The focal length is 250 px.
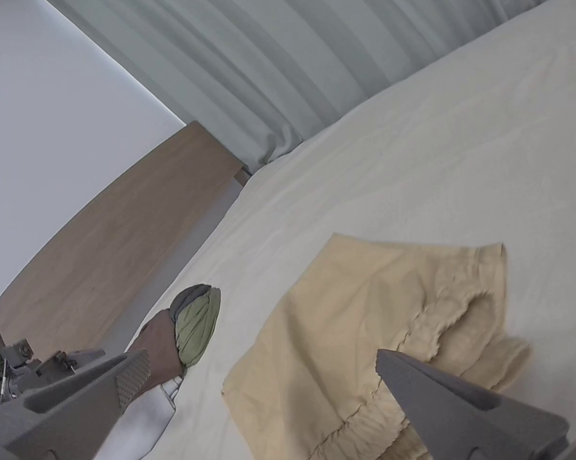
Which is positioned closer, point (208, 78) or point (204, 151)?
point (208, 78)

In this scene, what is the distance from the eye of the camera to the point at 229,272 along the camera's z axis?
0.593 metres

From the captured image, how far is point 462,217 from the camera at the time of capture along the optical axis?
0.782 feet

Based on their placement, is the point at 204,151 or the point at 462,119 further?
the point at 204,151

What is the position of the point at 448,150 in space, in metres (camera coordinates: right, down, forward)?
(0.245, -0.119, 0.334)

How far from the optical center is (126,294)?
2.688 feet

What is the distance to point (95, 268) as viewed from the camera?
0.771 m

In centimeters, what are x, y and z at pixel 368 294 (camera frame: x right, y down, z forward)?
(7.5, 5.9, 22.0)

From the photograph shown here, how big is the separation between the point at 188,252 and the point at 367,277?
96.3 cm

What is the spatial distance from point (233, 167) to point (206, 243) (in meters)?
0.553

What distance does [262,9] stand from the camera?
0.766 metres

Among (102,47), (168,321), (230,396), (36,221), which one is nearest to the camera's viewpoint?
(230,396)

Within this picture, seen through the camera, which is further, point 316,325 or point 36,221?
point 36,221

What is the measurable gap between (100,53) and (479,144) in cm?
180.5

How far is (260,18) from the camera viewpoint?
79.0cm

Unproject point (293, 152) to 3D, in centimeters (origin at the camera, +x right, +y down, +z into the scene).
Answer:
(2.9, -35.6, 111.4)

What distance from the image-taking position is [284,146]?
4.014 feet

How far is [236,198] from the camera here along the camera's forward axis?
1.332 m

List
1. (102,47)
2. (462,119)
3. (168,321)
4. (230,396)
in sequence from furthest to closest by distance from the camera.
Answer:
(102,47)
(168,321)
(462,119)
(230,396)

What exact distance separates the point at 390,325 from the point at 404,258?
0.241 feet

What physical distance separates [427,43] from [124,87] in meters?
1.472

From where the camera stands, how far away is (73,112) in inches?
34.36

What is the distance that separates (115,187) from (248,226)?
0.667 meters
